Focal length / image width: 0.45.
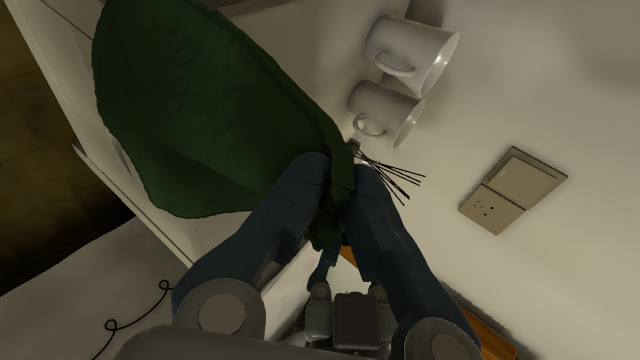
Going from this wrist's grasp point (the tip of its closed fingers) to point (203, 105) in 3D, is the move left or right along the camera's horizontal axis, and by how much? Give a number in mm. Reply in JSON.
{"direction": "left", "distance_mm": 64}

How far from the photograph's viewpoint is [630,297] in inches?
19.36

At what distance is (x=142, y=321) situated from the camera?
57.5 centimetres

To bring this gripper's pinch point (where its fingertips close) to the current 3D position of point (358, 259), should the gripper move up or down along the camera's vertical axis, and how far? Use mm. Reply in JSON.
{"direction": "down", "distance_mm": 26}

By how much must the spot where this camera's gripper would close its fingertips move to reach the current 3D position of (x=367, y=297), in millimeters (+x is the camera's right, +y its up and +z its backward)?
(30, -86, -99)

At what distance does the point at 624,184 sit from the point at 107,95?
0.608 meters

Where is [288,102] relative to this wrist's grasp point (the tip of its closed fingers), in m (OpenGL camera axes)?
(-0.019, 0.034, -0.010)

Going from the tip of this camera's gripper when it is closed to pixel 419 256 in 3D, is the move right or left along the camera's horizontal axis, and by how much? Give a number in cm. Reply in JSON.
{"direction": "right", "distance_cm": 2.5}

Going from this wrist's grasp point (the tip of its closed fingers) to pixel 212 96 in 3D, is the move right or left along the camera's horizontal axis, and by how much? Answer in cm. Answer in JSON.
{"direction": "left", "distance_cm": 6.0}

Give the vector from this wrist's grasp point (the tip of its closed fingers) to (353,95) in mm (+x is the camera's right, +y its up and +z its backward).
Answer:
(46, 129, -339)

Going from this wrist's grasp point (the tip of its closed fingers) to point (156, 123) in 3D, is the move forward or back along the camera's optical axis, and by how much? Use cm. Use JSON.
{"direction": "forward", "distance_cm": 4.6}

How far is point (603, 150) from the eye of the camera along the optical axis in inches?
16.30

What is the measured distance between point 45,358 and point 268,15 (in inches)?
26.20

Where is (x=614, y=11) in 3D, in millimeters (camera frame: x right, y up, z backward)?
(333, 190, -342)

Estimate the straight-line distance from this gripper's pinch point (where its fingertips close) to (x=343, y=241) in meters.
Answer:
0.179

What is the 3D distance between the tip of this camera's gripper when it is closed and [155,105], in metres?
0.114

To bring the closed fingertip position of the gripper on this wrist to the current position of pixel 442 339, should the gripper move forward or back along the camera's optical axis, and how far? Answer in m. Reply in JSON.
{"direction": "back", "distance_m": 0.054}

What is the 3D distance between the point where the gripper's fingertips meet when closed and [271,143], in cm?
3.7

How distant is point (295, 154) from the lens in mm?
136

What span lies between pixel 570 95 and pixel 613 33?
0.078 m
